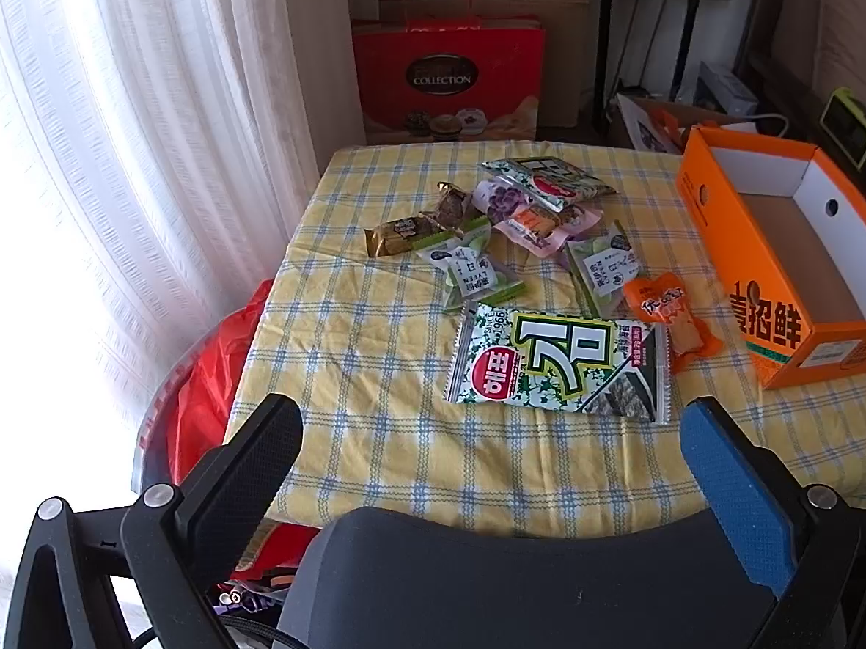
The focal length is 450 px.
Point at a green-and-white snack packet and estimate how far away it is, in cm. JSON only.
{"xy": [515, 358], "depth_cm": 29.4}
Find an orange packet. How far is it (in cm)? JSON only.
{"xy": [658, 301], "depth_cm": 32.1}
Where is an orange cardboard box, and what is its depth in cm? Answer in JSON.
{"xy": [825, 298], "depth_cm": 34.6}
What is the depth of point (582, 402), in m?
0.269
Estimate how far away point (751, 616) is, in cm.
15.9
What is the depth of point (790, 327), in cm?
25.3
